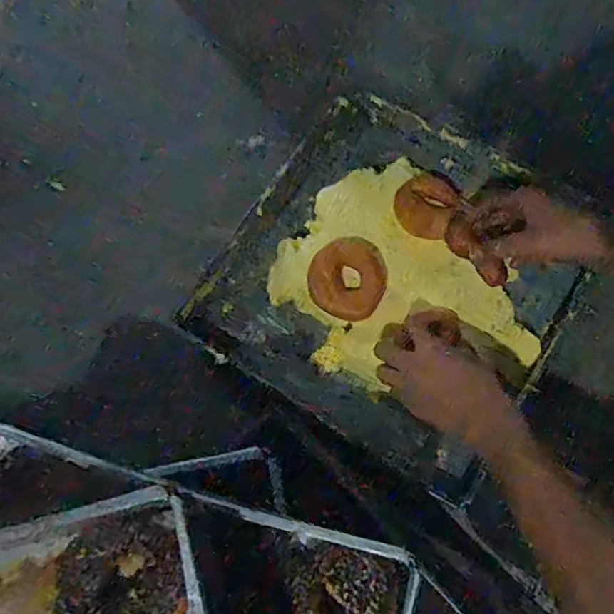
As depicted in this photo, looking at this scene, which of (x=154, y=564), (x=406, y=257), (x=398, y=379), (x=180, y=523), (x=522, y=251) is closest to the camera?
(x=180, y=523)

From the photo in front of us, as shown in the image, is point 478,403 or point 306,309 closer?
point 478,403

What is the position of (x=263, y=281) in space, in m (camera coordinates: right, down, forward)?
(-0.049, -0.032, 0.683)

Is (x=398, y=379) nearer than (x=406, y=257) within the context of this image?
Yes

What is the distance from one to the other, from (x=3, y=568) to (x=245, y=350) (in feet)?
1.053

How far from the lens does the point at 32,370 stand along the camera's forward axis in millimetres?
543

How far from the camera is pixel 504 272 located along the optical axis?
0.490 m

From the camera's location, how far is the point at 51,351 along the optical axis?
565mm

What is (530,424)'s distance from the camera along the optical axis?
470mm

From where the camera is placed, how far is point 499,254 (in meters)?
0.489

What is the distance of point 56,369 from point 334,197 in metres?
0.351

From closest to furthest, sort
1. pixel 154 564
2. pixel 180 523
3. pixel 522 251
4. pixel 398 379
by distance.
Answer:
pixel 180 523
pixel 154 564
pixel 522 251
pixel 398 379

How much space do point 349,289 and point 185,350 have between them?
0.192 metres

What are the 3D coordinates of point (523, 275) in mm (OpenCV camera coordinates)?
(205, -31, 475)

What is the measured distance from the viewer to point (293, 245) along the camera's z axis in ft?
2.204

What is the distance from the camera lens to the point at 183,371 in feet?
1.957

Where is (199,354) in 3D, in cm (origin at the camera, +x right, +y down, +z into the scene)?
(-11.4, 5.3, 61.6)

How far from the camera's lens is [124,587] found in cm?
37.8

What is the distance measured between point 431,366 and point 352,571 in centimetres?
20.9

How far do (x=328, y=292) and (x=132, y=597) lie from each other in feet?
1.141

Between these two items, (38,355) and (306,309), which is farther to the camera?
(306,309)

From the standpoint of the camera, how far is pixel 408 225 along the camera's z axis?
63.2 centimetres

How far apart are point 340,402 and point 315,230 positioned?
8.34 inches
